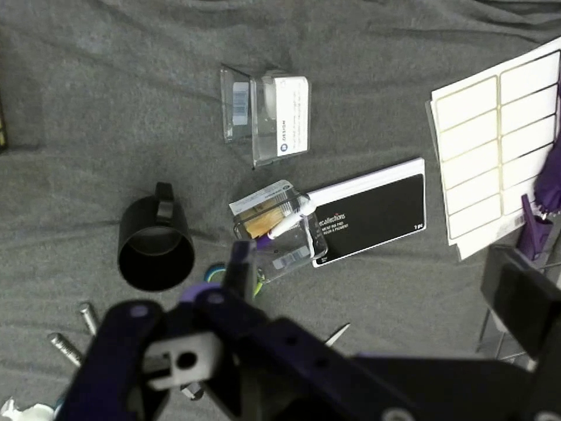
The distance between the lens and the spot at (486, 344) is 91 centimeters.
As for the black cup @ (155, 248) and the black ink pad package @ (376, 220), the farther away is the black ink pad package.
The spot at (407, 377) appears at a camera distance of 9 centimeters.
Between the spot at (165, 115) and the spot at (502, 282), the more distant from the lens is the spot at (165, 115).
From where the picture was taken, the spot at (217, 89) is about 53 centimeters away.
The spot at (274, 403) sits 10 centimeters from the camera.
